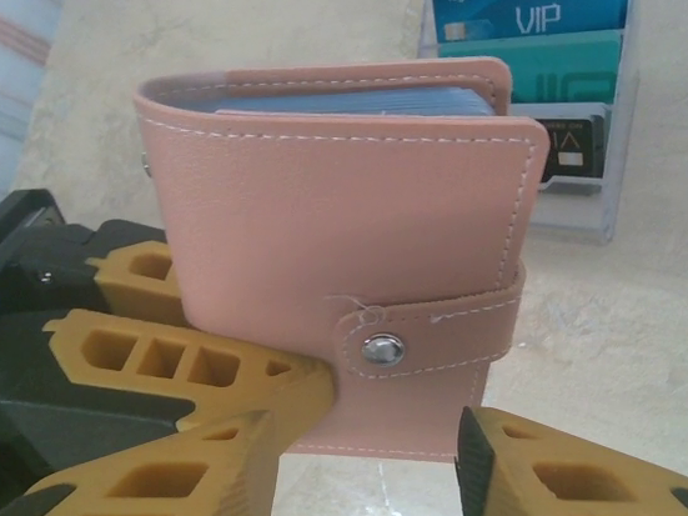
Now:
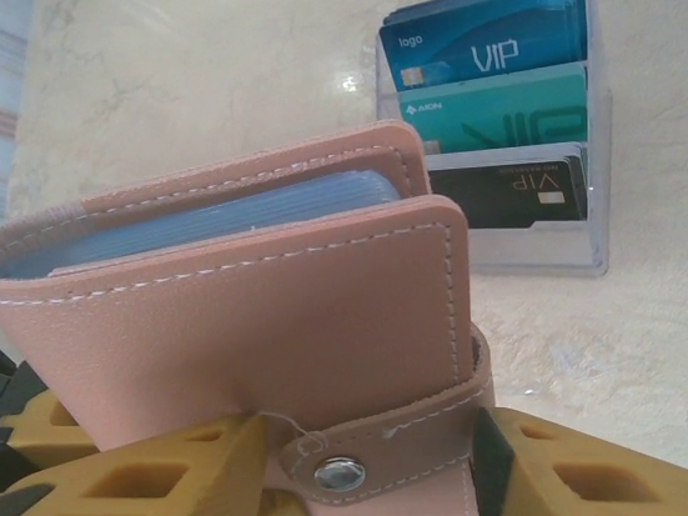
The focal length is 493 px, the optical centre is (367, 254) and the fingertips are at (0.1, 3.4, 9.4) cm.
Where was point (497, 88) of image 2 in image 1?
[535, 47]
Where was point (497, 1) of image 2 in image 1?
out of view
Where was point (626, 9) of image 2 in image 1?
out of view
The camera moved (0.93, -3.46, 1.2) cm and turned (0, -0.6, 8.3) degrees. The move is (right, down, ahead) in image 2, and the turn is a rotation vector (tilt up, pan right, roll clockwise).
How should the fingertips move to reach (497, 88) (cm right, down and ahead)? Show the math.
In image 1: (535, 47)
Lens distortion: small
With the camera's turn undone = (535, 47) rotated by (0, 0.6, -8.3) degrees = (509, 24)
Disparity in y = 24 - 88 = -64 px
Pixels from centre = 24 - 254 = -230 px
Depth = (focal length * move down - pixels from centre * move ahead) / disparity = (493 * (-3.46) - (-230) * 1.2) / (-64) = (-1705.78 - (-276)) / (-64) = -1429.78 / (-64) = 22.3 cm
Right of the camera = (x - centre x) * depth / focal length = (497 - 367) * 22.3 / 493 = 5.9 cm
Down from the camera = (y - centre y) * depth / focal length = (88 - 254) * 22.3 / 493 = -7.5 cm
From the fingertips = (right, down, depth) - fingertips = (5.9, -7.5, 22.3) - (0.1, 3.4, 9.4) = (5.8, -10.9, 12.9) cm
If I closed now, would that point be between the fingertips? no
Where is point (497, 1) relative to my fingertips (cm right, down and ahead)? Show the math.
In image 1: out of view, so can't triangulate
Depth ~ 21.2 cm
Right of the camera = (x - centre x) * depth / focal length = (497 - 367) * 21.2 / 493 = 5.6 cm
Down from the camera = (y - centre y) * depth / focal length = (1 - 254) * 21.2 / 493 = -10.9 cm
From the fingertips = (right, down, depth) - fingertips = (5.6, -10.9, 21.2) - (0.1, 3.4, 9.4) = (5.5, -14.3, 11.8) cm
If I closed now, would that point be between the fingertips? no
